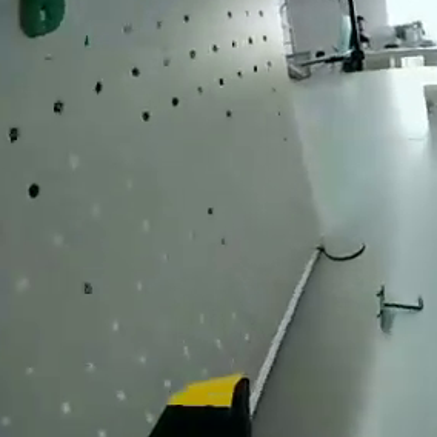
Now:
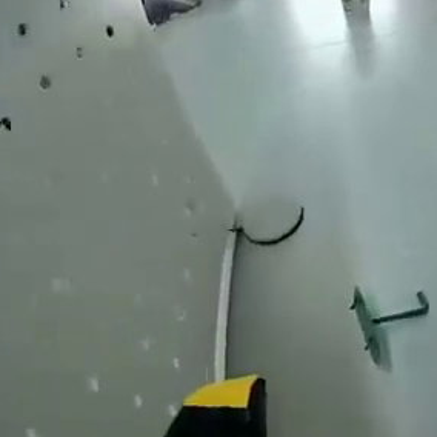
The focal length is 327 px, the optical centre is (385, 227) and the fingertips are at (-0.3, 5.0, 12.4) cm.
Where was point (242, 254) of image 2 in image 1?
[319, 265]
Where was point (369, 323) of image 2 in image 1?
[383, 305]
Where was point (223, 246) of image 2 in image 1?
[308, 258]
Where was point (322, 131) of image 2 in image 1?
[393, 197]
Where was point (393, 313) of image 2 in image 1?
[400, 303]
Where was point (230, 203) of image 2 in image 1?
[319, 229]
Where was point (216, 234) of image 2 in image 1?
[305, 250]
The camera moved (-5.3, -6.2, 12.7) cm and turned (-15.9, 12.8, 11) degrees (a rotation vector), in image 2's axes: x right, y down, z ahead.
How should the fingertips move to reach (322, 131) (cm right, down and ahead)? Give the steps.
Same point in image 1: (393, 197)
Lens distortion: too large to triangulate
Estimated depth ≈ 31.0 cm
Right of the camera ≈ -6.3 cm
Down from the camera ≈ -9.5 cm
From the fingertips = (right, down, depth) - fingertips = (-6.3, -9.5, 31.0) - (-0.3, 5.0, 12.4) = (-6.0, -14.5, 18.6) cm
Is that point where the fingertips would close? no
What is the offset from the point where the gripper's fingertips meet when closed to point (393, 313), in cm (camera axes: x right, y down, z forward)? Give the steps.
Same point in image 1: (400, 303)
Lens distortion: small
Corrected for the turn = (400, 303) rotated by (15.9, -12.8, -11) degrees = (332, 214)
Shift in y = 214 - 313 = -99 px
Pixels from centre = 214 - 227 = -13 px
Depth = (focal length * move down - pixels from centre * move ahead) / shift = (327 * (-6.2) - (-13) * 12.7) / (-99) = (-2027.4 - (-165.1)) / (-99) = -1862.3 / (-99) = 18.8 cm
Right of the camera ≈ 0.4 cm
Down from the camera ≈ 5.1 cm
From the fingertips = (right, down, depth) - fingertips = (0.4, 5.1, 18.8) - (-0.3, 5.0, 12.4) = (0.7, 0.1, 6.4) cm
Is that point where the fingertips would close? no
